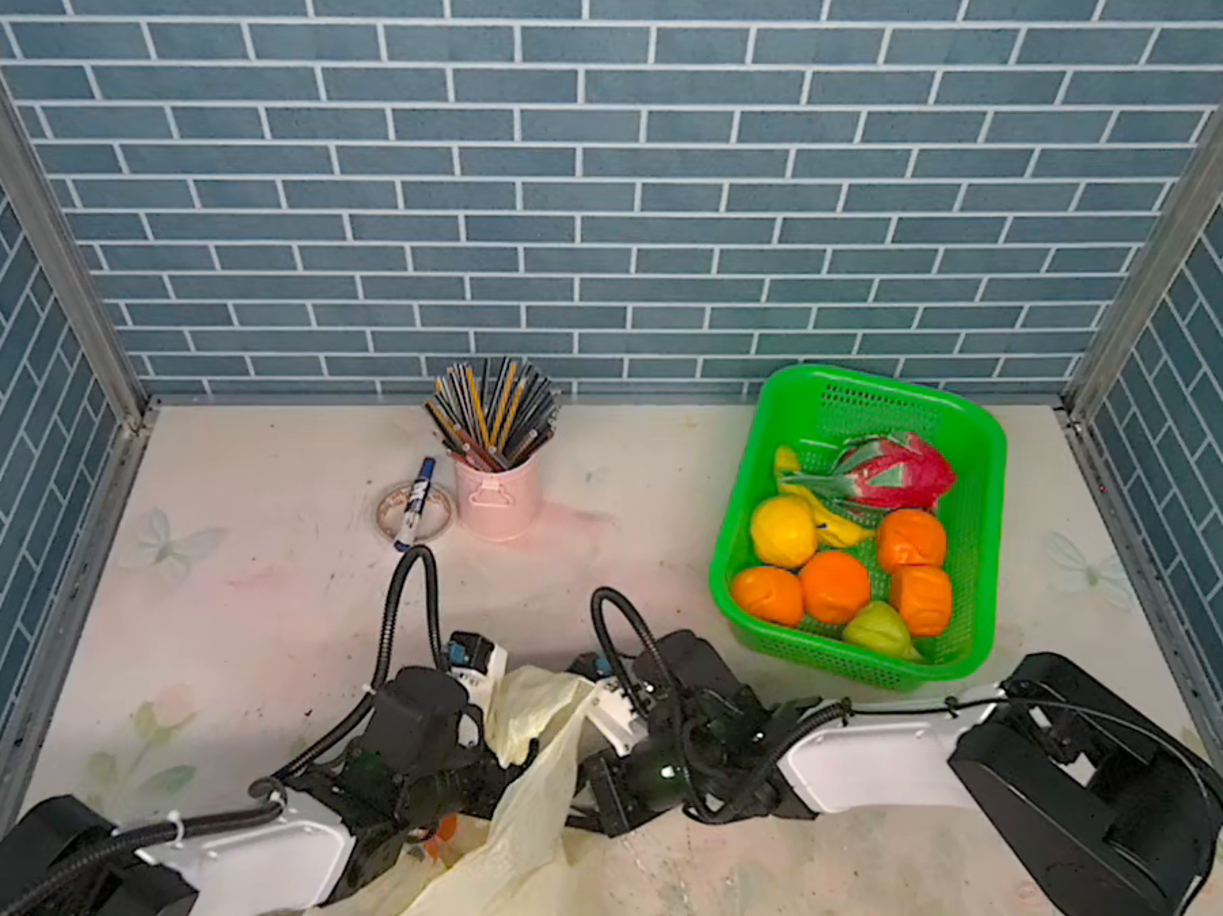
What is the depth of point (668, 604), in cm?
106.1
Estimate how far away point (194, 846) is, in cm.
51.7
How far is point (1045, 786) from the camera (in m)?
0.505
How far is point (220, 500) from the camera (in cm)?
113.4
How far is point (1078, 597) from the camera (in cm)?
107.8
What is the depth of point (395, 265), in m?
1.121
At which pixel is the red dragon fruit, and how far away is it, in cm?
(885, 471), 106.5 cm
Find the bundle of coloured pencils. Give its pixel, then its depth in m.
(496, 415), 1.056 m
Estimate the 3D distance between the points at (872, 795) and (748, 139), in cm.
66.1
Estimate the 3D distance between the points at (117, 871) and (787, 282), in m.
0.902
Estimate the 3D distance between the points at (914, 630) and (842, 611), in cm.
7.0
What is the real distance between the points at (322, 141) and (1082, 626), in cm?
92.6
